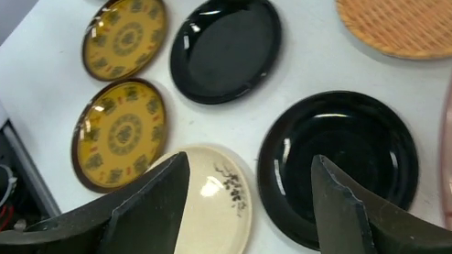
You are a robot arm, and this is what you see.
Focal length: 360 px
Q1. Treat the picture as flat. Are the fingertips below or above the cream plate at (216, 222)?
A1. above

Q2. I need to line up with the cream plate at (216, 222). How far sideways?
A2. left: 45 millimeters

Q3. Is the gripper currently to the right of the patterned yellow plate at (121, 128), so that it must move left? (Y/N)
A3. Y

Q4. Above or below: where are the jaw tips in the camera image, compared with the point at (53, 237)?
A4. above

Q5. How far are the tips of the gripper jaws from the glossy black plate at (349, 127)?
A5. approx. 214 millimeters

